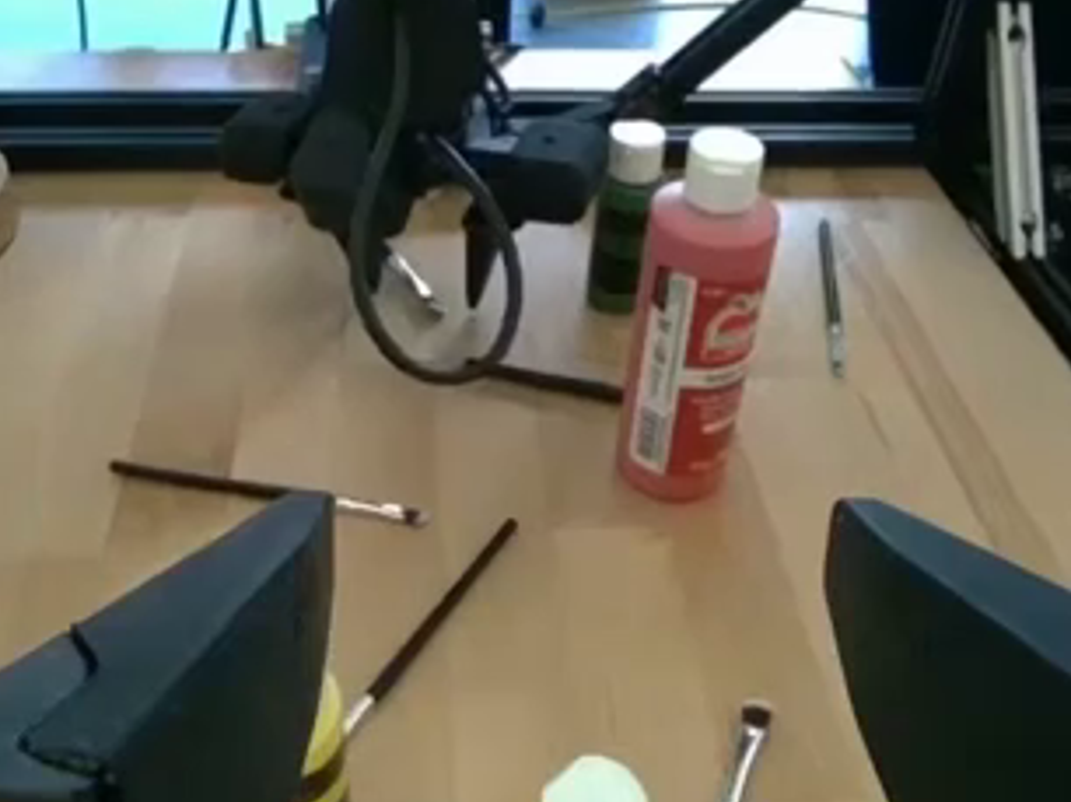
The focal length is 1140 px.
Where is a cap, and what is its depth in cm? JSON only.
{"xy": [722, 148], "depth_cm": 41.2}
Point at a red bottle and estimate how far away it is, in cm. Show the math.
Pixel: (715, 225)
Edges: (637, 305), (755, 323)
Span in the image = sqrt((755 - 637)^2 + (323 - 305)^2) = 119 px
True span ≈ 4.6 cm
Depth = focal length * true span / span in the image = 1140 * 4.6 / 119 = 44.1 cm
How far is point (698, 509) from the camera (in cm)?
49.7
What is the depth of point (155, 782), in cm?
6.4
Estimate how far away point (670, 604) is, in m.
0.455
